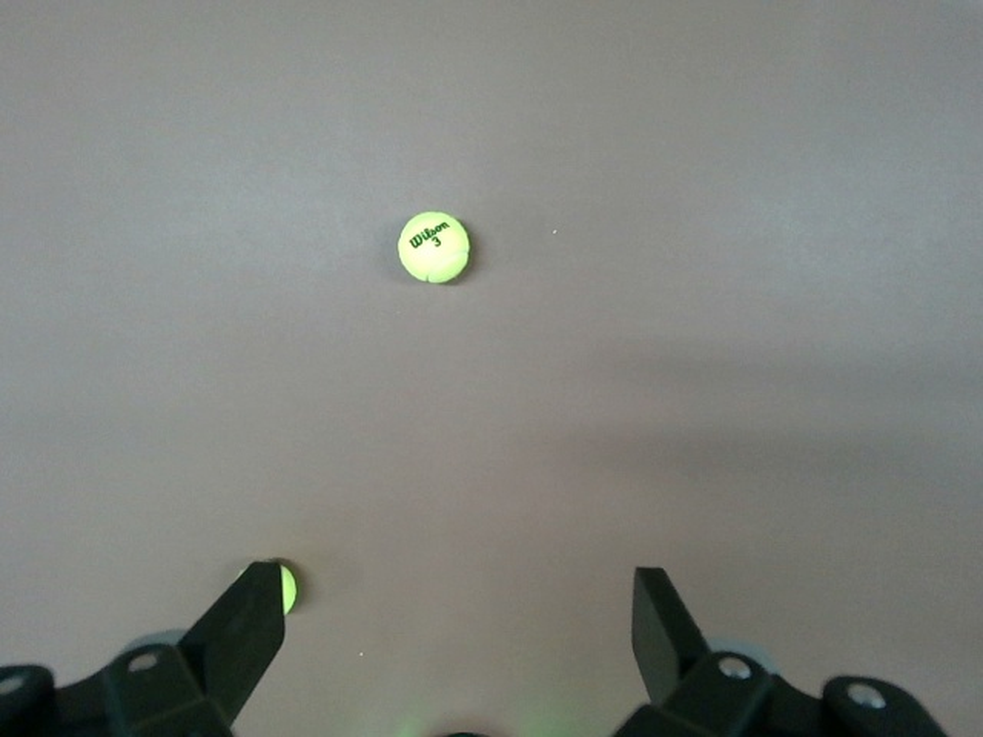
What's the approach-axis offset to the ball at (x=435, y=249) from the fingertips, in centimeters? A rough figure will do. 41 cm
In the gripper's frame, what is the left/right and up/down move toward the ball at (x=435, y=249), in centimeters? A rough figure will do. Left: 5 cm, up: 15 cm
